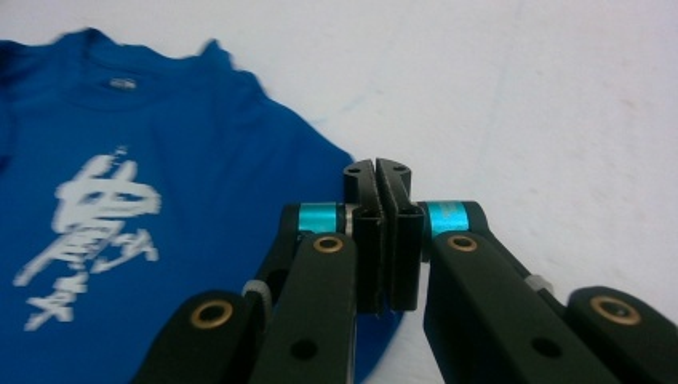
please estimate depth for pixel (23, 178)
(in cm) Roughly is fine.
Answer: 20 cm
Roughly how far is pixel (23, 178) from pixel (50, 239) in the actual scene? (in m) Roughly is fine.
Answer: 0.06 m
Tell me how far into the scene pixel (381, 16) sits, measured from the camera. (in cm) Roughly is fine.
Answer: 25 cm
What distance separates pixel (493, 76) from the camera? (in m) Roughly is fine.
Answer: 0.20 m
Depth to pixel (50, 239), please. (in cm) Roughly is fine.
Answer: 17 cm
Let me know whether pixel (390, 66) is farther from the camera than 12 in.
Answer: no
